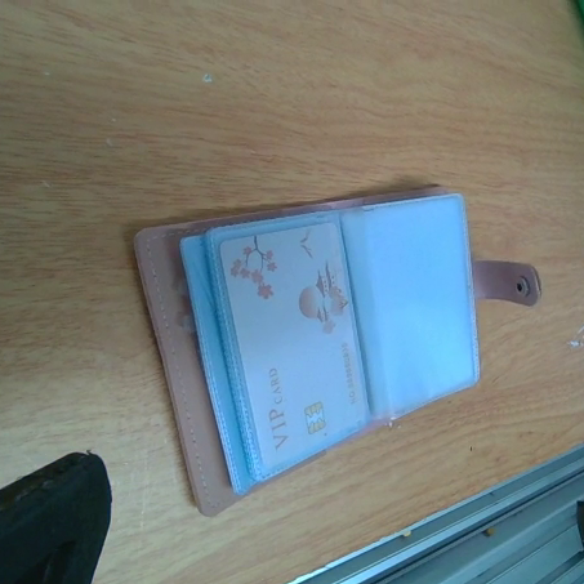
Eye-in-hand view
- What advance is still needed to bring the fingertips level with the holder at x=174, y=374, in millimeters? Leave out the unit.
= 72
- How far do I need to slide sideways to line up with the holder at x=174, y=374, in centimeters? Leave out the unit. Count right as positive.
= -5.8
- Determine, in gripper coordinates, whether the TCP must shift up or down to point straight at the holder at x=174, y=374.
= down
